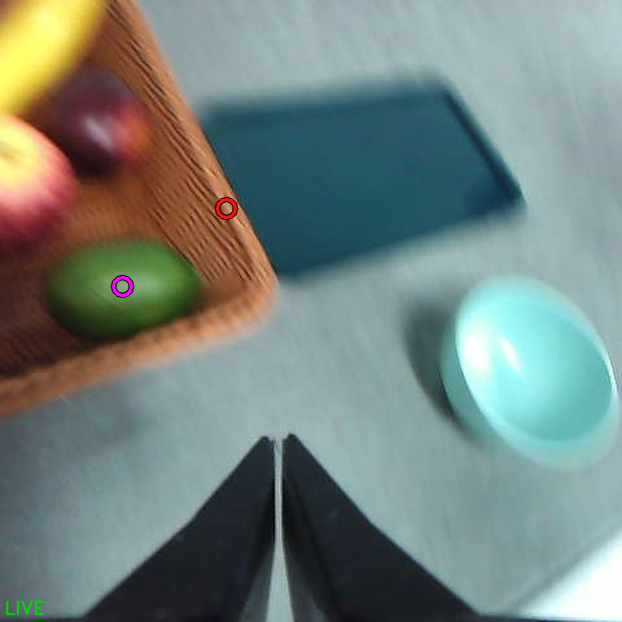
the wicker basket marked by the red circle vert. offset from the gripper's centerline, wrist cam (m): up by 0.004
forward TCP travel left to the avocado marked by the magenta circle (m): 0.198
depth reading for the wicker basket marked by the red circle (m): 0.361
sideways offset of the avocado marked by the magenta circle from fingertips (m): left by 0.086
